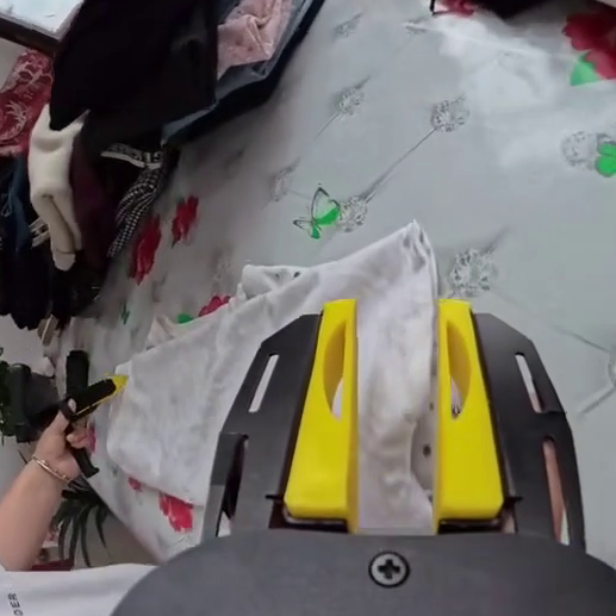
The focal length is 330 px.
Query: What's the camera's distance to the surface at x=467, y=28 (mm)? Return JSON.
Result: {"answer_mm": 229}
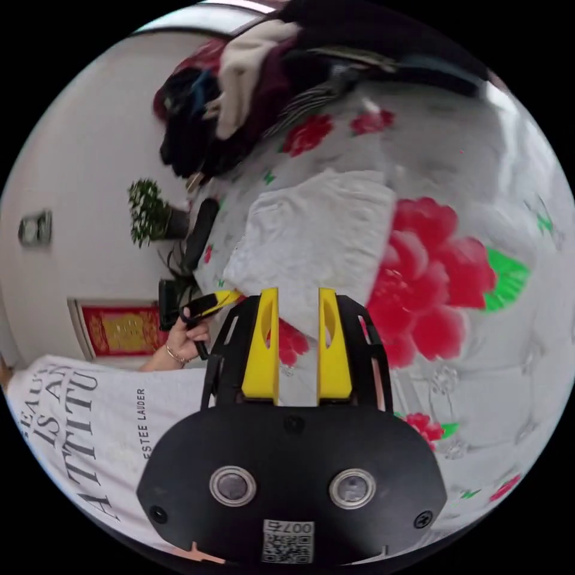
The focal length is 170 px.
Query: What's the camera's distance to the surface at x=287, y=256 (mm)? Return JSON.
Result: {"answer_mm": 233}
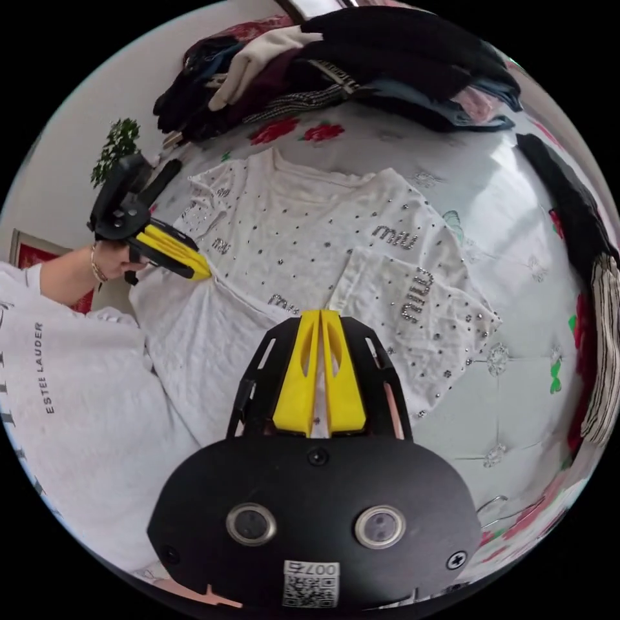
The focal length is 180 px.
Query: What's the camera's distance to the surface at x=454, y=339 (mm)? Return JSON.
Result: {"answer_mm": 139}
